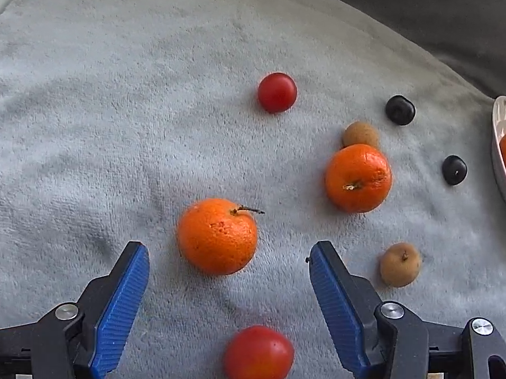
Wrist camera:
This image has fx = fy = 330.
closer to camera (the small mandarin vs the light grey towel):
the small mandarin
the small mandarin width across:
4 cm
